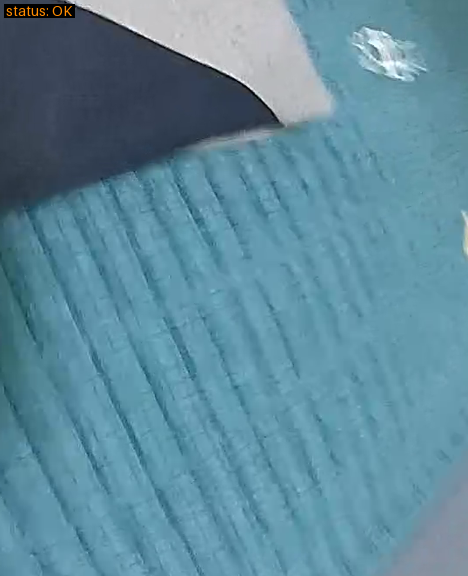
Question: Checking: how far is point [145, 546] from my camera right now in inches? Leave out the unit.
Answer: 8.5

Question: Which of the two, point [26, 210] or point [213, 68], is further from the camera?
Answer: point [213, 68]

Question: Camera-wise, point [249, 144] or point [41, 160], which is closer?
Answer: point [41, 160]

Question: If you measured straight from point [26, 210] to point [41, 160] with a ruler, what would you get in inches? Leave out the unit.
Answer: 0.9

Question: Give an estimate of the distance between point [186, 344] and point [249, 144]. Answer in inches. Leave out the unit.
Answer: 4.5

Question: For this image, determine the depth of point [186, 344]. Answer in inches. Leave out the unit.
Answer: 9.5

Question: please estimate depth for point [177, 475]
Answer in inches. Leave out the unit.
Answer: 9.0

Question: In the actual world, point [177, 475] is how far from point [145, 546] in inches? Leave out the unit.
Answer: 1.4

